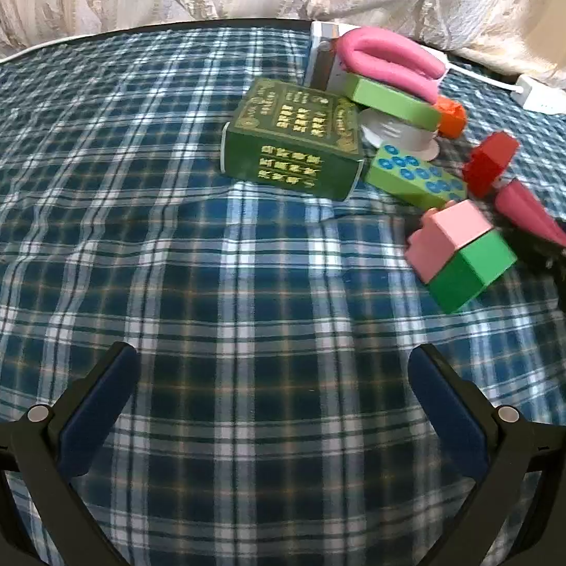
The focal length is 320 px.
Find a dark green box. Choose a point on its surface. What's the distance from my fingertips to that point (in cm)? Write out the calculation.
Where the fingertips would meet: at (272, 333), depth ~ 13.1 cm
Dark green box: at (292, 137), depth ~ 14.3 cm
Ahead = object depth - fingertip depth = 14.3 - 13.1 = 1.2 cm
Right of the fingertips ~ 1.0 cm
Down from the fingertips ~ -8.8 cm
Straight-line distance = sqrt(ahead**2 + right**2 + down**2) = sqrt(1.2**2 + 1.0**2 + (-8.8)**2) = 8.9 cm
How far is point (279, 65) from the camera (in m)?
0.260
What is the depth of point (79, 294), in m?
0.123
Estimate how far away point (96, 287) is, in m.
0.126
